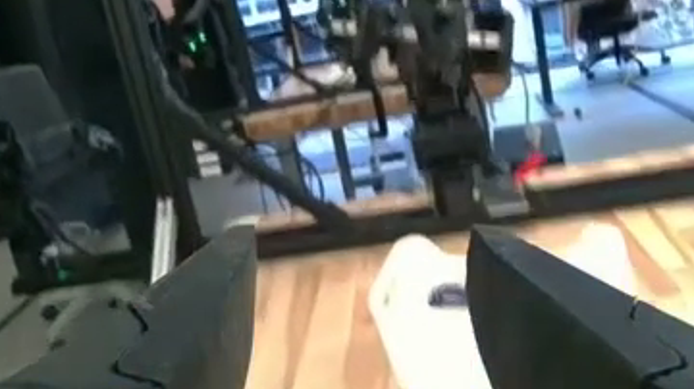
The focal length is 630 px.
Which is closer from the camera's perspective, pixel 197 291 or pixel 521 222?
pixel 197 291

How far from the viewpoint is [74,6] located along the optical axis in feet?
7.52

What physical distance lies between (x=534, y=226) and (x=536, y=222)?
1.3 centimetres

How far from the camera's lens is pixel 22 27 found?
3299mm

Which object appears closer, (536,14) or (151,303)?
(151,303)

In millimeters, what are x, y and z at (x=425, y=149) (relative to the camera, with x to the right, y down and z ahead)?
(93, -56, 763)

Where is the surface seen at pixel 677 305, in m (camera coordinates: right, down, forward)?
(0.291, 0.097, 0.573)

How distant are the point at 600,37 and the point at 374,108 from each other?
133.45 inches

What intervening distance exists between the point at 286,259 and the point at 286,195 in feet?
0.29

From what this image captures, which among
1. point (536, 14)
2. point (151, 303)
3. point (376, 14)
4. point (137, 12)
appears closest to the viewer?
point (151, 303)

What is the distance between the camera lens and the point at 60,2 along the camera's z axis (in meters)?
2.30

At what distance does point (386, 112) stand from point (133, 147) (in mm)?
1049

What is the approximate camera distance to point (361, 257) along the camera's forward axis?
0.80 metres

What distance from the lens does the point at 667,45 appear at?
4673 millimetres

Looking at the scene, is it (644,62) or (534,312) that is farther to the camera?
(644,62)

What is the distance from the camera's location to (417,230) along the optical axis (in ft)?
2.70

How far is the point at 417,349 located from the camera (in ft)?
1.75

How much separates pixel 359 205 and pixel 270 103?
123.6cm

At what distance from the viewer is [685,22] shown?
463.0 centimetres

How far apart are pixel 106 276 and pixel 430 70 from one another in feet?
1.84

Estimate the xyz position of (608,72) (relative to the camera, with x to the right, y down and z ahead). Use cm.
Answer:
(195.2, -92.3, 473.9)

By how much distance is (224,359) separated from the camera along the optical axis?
80 millimetres

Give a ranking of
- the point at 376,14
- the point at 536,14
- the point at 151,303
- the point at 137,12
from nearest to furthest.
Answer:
the point at 151,303 → the point at 376,14 → the point at 137,12 → the point at 536,14
